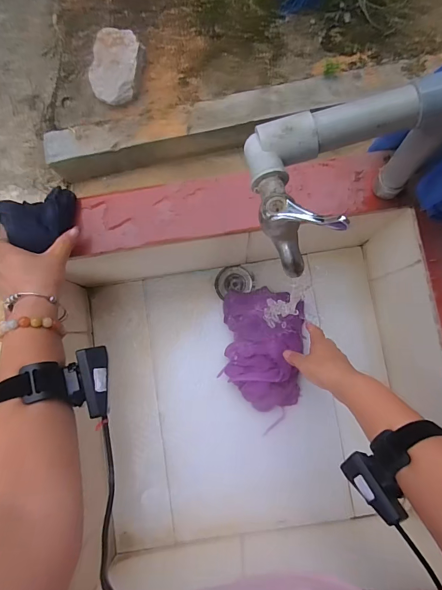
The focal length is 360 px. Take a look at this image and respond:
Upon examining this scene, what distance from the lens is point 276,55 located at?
1.372 m

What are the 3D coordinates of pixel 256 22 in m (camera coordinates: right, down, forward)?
(0.138, -1.059, 1.401)

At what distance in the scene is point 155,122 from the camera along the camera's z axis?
1330 millimetres

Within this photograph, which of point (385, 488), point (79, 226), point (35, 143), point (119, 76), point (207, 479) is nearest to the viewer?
point (385, 488)

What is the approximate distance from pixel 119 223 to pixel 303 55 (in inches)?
50.22

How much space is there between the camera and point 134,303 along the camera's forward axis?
2.143 feet

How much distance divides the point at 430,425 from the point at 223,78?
1409 mm

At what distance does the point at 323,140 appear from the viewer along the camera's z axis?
0.291 m

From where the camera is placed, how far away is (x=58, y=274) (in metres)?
0.415

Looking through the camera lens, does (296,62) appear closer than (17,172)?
Yes

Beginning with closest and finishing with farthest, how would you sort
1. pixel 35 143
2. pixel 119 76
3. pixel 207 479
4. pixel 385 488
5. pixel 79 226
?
1. pixel 385 488
2. pixel 79 226
3. pixel 207 479
4. pixel 119 76
5. pixel 35 143

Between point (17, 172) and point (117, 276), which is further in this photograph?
point (17, 172)

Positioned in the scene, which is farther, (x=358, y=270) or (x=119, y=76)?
(x=119, y=76)

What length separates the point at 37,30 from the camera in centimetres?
145.4

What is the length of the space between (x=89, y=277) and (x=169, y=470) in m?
0.360

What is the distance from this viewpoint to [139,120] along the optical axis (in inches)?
53.00

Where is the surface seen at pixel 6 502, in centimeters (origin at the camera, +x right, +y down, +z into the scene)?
(-15.6, 15.0, 26.3)

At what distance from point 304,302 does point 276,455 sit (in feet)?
0.873

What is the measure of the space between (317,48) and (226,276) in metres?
1.210

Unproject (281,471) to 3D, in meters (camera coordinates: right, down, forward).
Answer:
(0.102, 0.301, 0.615)

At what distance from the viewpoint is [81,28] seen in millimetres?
1450

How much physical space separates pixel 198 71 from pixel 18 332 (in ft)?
4.466

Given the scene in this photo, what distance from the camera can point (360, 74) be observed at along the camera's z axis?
133.0cm
